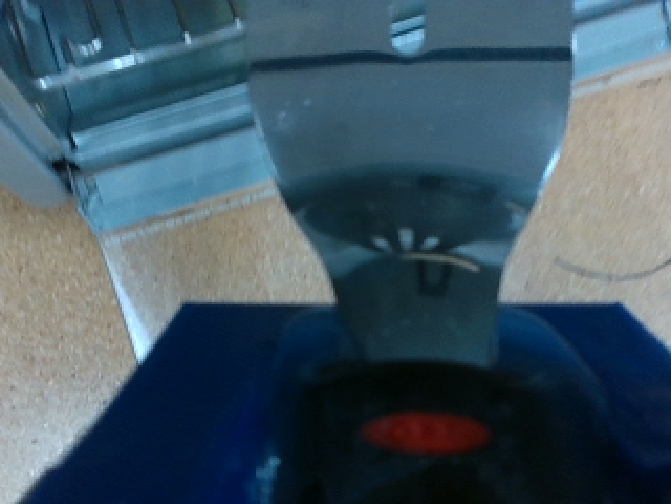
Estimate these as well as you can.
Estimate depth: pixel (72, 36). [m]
~0.22m.
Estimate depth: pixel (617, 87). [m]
~0.38m.
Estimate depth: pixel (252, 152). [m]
~0.28m.
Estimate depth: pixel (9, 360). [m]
~0.32m.
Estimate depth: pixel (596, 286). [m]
~0.35m.
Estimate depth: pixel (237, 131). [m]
~0.28m.
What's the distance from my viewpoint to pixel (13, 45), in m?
~0.21m.
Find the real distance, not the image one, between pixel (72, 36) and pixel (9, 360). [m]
~0.18m.
